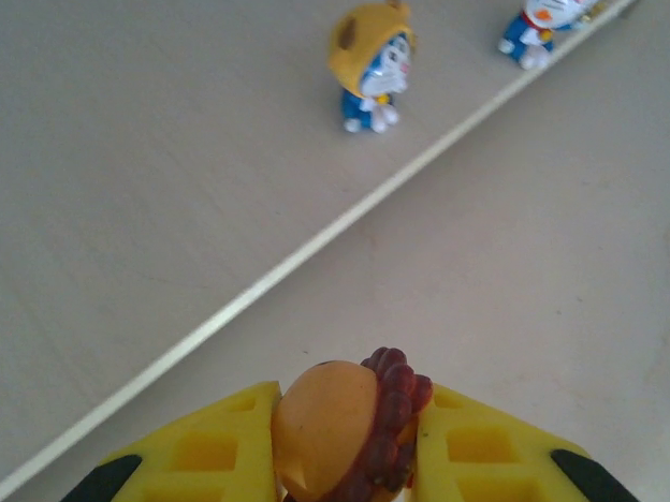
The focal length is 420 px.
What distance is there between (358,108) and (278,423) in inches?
4.74

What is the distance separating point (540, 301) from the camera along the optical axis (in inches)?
8.38

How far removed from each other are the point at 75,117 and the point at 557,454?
0.604 ft

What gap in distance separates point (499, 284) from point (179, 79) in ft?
0.578

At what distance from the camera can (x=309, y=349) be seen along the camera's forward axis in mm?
199

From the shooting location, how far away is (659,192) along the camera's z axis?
0.782 ft

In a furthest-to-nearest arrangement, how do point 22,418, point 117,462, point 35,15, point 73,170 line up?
point 35,15 > point 73,170 > point 22,418 > point 117,462

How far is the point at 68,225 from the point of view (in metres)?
0.146

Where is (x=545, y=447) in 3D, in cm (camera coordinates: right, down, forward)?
(3.2, 3.0, 6.3)

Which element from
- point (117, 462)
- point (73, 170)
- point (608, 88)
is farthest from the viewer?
point (608, 88)

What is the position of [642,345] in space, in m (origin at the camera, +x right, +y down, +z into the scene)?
(0.154, 0.048, 0.207)

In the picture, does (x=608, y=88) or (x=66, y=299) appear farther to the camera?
(x=608, y=88)

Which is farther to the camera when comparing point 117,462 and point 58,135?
point 58,135

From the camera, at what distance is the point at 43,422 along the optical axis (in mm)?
125

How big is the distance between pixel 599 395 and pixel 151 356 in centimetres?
19.9

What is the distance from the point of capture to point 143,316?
0.137 m

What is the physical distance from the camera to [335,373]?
0.251ft

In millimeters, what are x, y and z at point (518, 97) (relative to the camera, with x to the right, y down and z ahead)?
(112, -95, 257)

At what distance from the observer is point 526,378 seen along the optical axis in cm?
20.0

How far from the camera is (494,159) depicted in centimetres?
24.0

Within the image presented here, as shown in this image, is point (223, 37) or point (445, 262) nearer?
point (223, 37)

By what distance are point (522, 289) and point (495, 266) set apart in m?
0.017

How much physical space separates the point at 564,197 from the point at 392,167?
12.9 centimetres
